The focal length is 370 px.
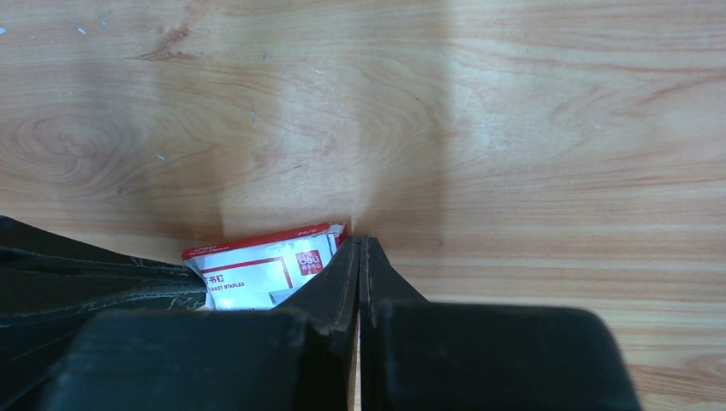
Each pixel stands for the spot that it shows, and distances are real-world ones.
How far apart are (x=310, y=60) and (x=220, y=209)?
73 mm

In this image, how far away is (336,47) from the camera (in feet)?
0.418

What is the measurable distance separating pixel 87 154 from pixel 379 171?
0.417 feet

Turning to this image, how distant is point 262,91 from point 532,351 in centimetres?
12.9

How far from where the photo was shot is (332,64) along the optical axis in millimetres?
130

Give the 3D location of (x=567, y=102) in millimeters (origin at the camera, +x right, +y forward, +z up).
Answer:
(70, 122, 34)

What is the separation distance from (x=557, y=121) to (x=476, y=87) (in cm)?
3.0

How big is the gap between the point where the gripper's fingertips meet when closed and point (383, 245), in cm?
1.6

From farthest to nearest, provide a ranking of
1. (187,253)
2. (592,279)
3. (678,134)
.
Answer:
1. (187,253)
2. (592,279)
3. (678,134)

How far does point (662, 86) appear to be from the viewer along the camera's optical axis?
0.381 feet

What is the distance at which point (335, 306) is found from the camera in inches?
3.11

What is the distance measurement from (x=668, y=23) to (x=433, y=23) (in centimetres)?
7.0

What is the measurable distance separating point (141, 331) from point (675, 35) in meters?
0.153

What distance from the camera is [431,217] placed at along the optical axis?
0.143 meters

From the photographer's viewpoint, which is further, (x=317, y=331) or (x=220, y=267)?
(x=220, y=267)

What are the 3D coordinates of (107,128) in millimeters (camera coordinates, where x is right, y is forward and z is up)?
(-105, 152, 31)

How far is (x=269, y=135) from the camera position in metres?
0.142

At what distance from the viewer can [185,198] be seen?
15.8 centimetres

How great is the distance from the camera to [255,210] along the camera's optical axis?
6.08 inches

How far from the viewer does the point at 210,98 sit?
0.141m

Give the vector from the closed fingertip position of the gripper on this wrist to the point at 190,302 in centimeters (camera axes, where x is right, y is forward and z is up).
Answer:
(-6.6, 0.6, -2.4)

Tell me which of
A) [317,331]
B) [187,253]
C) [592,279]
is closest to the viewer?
[317,331]

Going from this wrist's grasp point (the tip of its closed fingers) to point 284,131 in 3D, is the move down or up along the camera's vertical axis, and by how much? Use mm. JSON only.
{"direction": "up", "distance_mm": 46}

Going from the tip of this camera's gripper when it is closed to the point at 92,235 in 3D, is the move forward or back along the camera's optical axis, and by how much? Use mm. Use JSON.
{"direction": "forward", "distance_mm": 23}

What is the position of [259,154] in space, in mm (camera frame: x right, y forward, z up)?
(-39, 145, 19)

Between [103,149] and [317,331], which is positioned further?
[103,149]

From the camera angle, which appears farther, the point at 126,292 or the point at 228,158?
the point at 228,158
